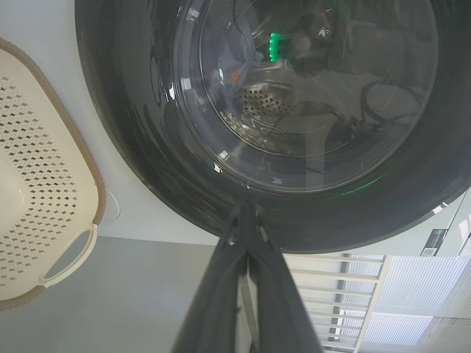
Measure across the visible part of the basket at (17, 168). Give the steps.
Real span ≈ 30.7 cm
Endpoints: (17, 48), (17, 305)
Apparent span = 305 - 48 = 257 px
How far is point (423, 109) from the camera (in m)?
0.266
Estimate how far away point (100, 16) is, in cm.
23.5
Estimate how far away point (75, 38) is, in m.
0.292
